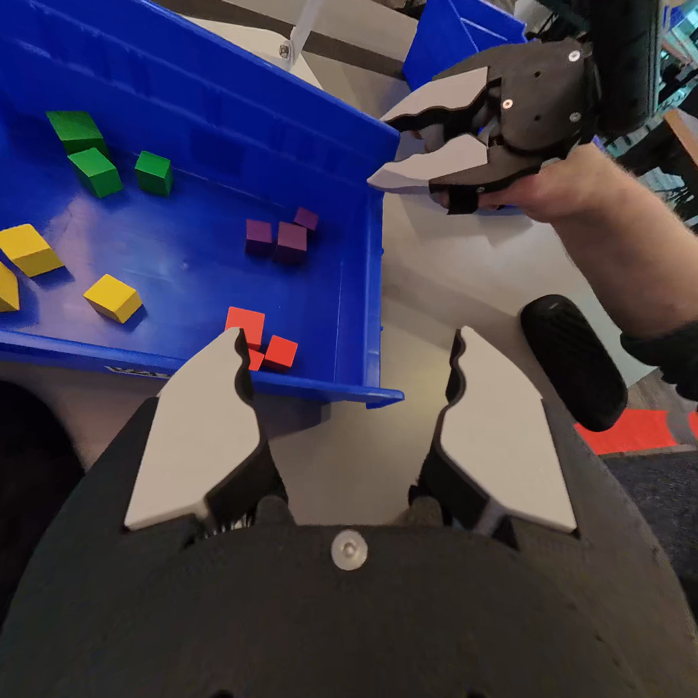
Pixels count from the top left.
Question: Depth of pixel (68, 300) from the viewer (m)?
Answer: 0.195 m

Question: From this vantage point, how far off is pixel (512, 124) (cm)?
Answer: 19.5 cm

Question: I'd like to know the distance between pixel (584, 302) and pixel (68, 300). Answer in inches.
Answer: 24.9 in

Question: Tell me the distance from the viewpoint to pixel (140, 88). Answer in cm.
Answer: 20.6 cm

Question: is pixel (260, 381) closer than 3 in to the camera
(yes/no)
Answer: no

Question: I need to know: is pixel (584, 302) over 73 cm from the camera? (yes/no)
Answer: no

